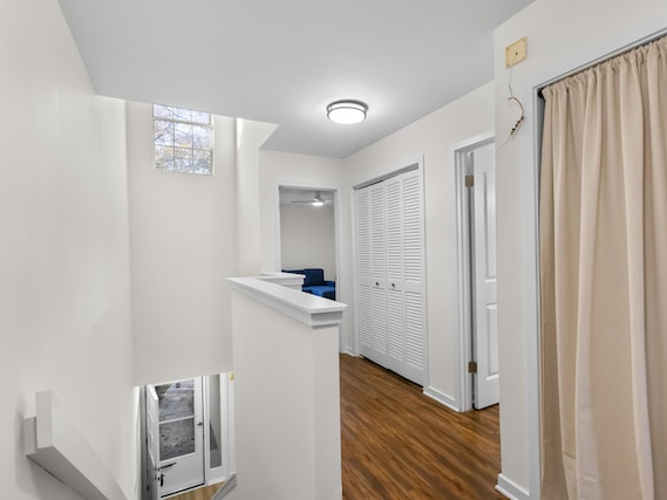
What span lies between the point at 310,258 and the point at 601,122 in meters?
5.97

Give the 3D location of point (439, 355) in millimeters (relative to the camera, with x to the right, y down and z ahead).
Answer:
(915, 912, 2862)

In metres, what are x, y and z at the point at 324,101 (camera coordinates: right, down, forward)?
(-0.07, -1.17, 2.59)

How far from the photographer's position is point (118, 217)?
326 centimetres

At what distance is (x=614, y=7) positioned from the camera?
1288mm

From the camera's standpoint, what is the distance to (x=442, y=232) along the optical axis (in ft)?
9.21

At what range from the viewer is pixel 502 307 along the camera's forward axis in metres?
1.78

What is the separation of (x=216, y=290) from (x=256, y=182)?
5.87ft

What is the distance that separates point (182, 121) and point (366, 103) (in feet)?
10.1

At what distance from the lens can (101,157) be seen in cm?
235

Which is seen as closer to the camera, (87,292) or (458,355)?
(87,292)

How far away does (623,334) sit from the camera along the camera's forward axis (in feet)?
4.14

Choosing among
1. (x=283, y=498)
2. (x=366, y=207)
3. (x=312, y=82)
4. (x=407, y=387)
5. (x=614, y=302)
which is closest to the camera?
(x=614, y=302)

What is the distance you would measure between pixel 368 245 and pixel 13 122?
10.5 ft

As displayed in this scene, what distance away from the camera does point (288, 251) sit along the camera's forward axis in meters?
6.82

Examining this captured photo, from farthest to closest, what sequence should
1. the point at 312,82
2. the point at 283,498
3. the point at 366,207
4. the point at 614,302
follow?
the point at 366,207 → the point at 312,82 → the point at 283,498 → the point at 614,302

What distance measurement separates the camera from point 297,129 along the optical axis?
3.19m

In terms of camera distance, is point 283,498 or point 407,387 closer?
point 283,498

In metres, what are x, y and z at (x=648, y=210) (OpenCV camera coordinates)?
(1.14, -0.14, 1.20)

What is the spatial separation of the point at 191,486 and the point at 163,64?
661 cm

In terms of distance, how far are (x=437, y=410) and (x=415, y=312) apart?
2.82 feet

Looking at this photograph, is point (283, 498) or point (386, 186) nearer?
point (283, 498)

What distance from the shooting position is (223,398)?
5.71 metres
